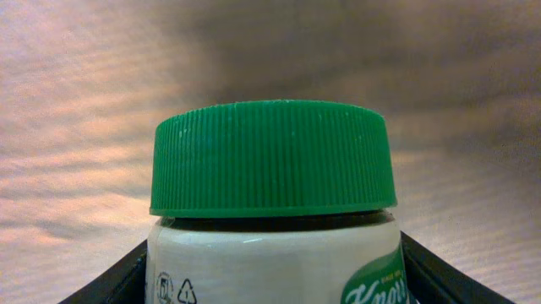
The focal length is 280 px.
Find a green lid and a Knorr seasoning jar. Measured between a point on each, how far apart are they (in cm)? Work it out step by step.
Green lid: pixel (275, 157), depth ≈ 5.9 cm
Knorr seasoning jar: pixel (275, 232), depth ≈ 5.7 cm
Difference in the image plane ≈ 1.6 cm
Depth difference = 5.9 - 5.7 = 0.2 cm
Straight-line distance = √(difference in the image plane² + depth difference²) = √(1.6² + 0.2²) = 1.6 cm
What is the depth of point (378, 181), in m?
0.067
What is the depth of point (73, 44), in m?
0.148
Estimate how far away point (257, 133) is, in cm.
6.0
